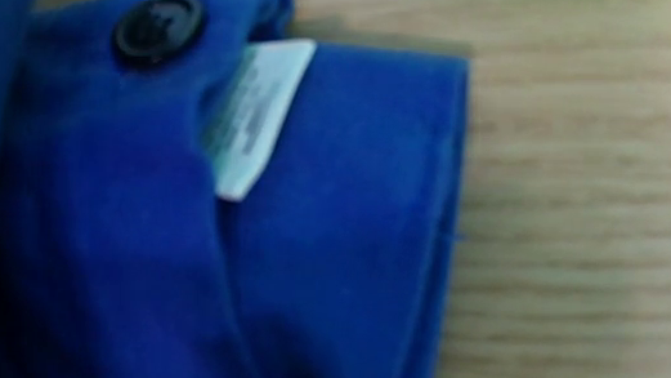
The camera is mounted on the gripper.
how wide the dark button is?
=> 0.8 in.
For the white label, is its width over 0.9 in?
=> No.
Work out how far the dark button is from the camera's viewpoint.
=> 4.3 in.
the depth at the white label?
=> 4.1 in.
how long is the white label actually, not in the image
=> 1.3 in.
